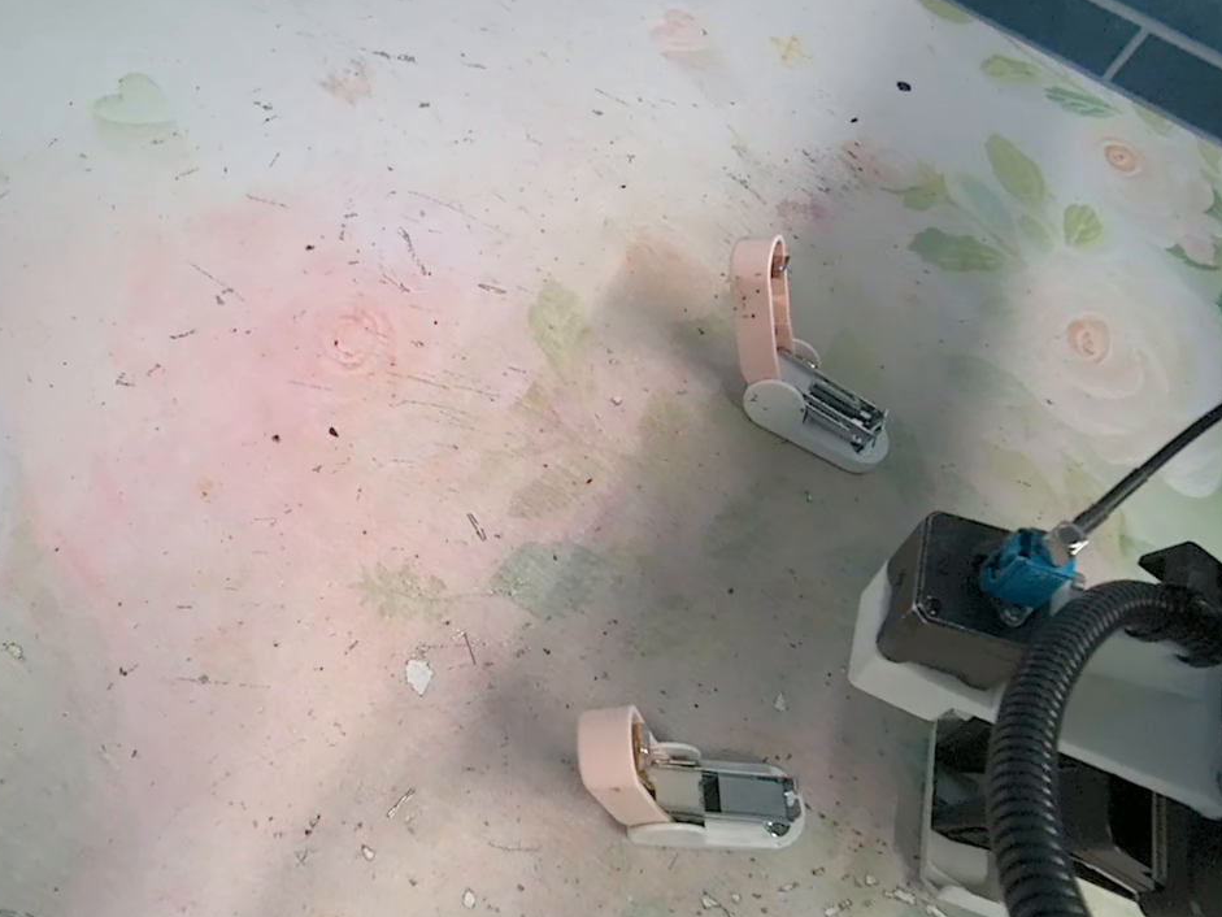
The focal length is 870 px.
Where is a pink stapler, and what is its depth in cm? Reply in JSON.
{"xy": [803, 409], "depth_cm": 36.7}
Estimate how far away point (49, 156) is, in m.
0.381
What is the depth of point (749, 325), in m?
0.352
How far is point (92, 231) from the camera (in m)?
0.368
